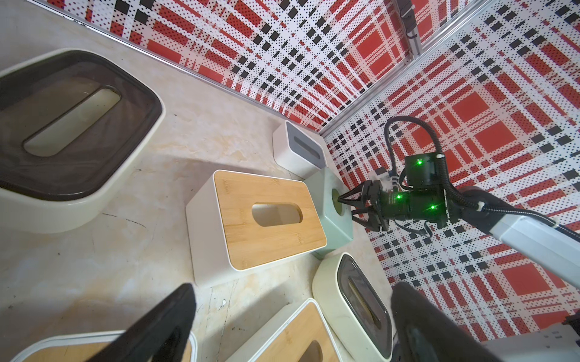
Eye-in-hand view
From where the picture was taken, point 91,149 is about 21 cm away.
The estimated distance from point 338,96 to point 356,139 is 19 cm.
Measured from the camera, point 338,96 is 83 cm away.
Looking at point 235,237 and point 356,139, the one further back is point 356,139.
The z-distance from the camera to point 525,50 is 59 cm.
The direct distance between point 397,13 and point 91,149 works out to 72 cm.
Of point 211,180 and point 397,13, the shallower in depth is point 211,180.
